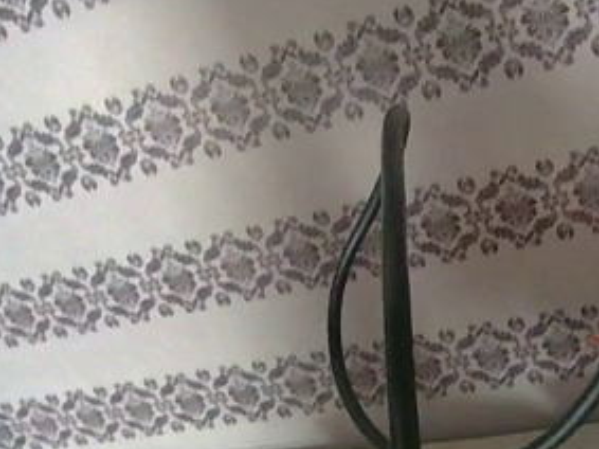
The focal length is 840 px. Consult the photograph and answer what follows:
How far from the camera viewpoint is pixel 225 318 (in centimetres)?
74.4

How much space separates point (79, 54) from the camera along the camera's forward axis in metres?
0.638

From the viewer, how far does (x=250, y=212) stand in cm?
67.3

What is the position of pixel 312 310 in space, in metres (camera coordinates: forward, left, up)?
(0.711, -0.012, -0.072)

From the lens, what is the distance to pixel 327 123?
24.04 inches

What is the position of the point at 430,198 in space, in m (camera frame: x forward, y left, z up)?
(0.618, -0.099, 0.020)

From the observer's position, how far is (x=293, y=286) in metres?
0.703

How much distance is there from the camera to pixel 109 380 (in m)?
0.828

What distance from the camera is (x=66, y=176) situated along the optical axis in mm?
706

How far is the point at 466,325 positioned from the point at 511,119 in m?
0.189

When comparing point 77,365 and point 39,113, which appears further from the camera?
point 77,365

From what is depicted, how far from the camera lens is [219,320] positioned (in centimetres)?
74.8

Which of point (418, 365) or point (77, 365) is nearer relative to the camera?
point (418, 365)

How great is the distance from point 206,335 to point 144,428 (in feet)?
0.506

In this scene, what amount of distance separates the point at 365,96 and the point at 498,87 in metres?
0.095

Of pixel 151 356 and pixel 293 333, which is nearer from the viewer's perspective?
pixel 293 333

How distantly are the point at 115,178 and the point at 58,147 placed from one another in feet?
0.168
